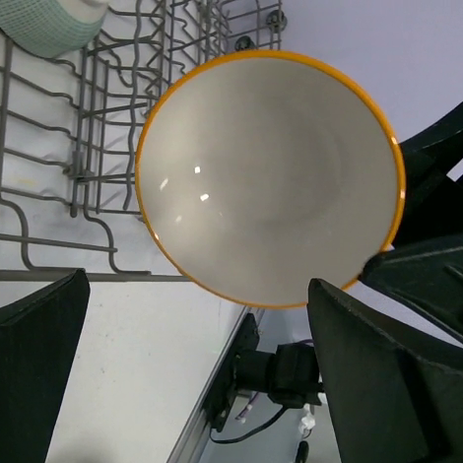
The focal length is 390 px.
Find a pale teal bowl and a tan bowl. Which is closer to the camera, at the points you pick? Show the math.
Pale teal bowl: at (39, 25), depth ~ 27.4 cm
Tan bowl: at (271, 179), depth ~ 17.8 cm
Depths: 17.8 < 27.4
Closer to the camera: tan bowl
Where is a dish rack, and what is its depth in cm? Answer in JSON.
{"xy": [20, 142], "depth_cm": 29.3}
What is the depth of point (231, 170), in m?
0.18
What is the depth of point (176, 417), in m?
0.49
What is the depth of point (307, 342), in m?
0.61
